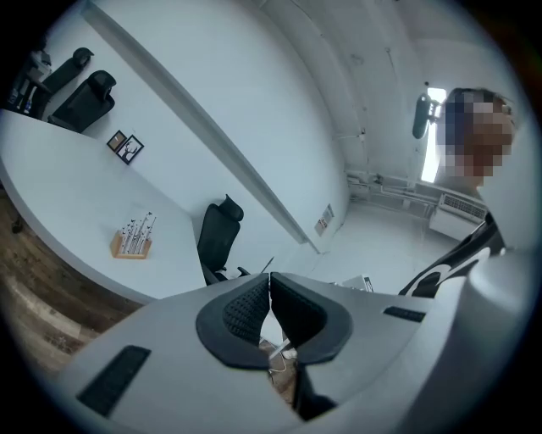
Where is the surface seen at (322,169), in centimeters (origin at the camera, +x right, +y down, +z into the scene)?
(76.5, -67.2, 174.3)

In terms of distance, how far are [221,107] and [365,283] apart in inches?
51.29

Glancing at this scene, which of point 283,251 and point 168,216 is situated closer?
point 168,216

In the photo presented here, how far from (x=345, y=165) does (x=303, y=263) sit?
2.00 m

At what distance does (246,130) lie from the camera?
992mm

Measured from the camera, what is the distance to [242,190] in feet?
4.18

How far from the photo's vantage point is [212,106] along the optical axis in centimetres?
76.6

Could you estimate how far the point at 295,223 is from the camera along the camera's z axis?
5.665ft

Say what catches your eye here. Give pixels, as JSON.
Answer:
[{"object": "holder", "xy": [130, 244]}]

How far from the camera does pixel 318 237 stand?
7.065ft

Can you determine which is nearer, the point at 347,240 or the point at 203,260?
the point at 203,260

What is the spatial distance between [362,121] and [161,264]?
2.44 meters

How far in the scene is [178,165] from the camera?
87.9 cm

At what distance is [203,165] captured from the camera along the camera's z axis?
1.00m

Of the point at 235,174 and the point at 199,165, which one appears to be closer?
the point at 199,165

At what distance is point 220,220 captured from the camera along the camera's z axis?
41.69 inches

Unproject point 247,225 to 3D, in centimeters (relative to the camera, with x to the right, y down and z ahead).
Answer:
(-25.2, 11.6, 141.7)

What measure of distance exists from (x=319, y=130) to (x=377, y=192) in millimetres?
1798
